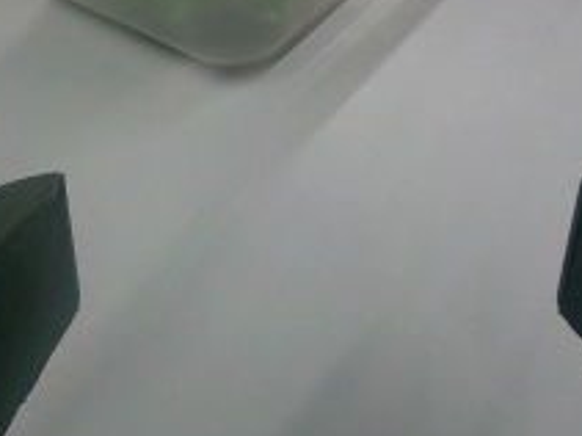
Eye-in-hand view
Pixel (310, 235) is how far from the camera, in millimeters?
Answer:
Approx. 167 millimeters.
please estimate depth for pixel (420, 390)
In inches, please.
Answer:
Approx. 5.4 inches.
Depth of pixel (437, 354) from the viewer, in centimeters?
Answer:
Approx. 14.1 centimeters.
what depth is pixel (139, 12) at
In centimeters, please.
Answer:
Approx. 21.0 centimeters.
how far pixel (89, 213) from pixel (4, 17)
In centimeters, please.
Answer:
Approx. 13.1 centimeters.
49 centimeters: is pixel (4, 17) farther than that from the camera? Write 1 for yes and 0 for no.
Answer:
0
